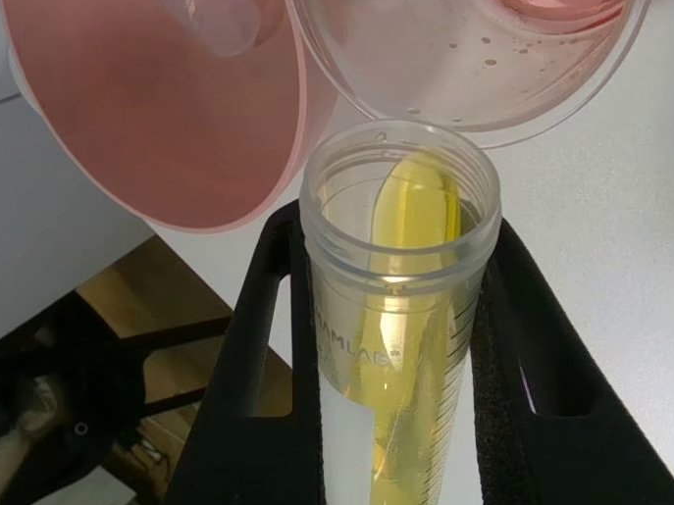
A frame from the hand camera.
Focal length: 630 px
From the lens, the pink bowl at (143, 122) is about 29.3 cm away.
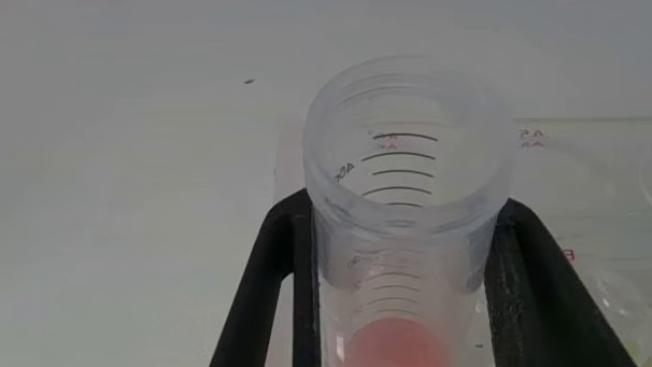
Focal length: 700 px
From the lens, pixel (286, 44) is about 31.4 cm away.
